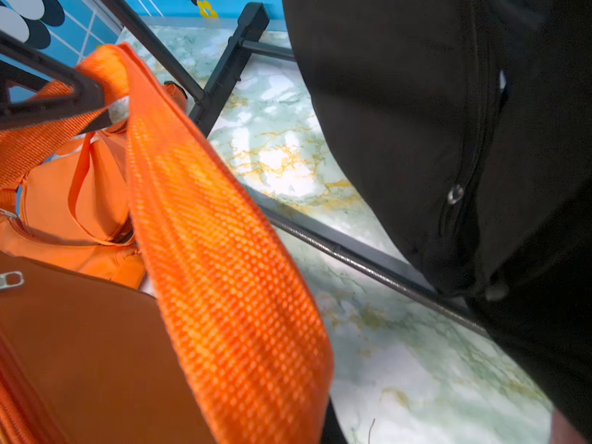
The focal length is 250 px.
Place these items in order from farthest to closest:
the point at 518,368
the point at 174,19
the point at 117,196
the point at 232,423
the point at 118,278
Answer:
the point at 174,19 → the point at 117,196 → the point at 118,278 → the point at 518,368 → the point at 232,423

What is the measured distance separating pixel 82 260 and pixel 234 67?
299 millimetres

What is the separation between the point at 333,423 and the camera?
65 mm

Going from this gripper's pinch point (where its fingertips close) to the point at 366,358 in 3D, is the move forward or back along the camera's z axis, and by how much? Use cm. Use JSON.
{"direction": "forward", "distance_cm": 12.6}

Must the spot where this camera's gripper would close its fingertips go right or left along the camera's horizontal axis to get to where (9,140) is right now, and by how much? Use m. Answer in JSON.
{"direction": "left", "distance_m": 0.168}

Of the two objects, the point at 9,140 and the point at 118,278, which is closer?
the point at 9,140

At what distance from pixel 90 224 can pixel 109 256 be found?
0.184 feet

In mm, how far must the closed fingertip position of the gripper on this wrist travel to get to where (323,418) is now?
40

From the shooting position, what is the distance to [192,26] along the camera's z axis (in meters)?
0.401

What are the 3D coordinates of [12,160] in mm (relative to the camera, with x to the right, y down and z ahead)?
(-172, -35, 146)

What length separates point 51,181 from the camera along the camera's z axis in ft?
1.138

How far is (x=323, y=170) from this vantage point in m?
0.277

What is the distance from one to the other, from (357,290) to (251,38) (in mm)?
340

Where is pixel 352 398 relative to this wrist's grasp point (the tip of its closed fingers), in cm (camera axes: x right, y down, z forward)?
(5.0, 9.3, 12.1)

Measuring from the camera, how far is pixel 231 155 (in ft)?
1.035

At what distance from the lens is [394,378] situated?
213mm

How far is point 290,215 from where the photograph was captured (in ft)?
0.901

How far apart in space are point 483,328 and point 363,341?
0.092m

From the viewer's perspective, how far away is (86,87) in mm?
141

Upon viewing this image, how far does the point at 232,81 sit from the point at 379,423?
0.391 meters

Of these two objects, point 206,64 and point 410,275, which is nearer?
point 410,275

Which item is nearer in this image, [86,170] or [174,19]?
[86,170]

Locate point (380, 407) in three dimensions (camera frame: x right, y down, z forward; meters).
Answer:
(0.070, 0.144, 0.211)

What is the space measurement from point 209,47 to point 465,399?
1.633 feet

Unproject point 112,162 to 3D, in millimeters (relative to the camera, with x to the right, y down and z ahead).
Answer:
(-246, -75, 324)

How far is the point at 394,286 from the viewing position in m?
0.225

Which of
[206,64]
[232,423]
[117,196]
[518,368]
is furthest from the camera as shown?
[206,64]
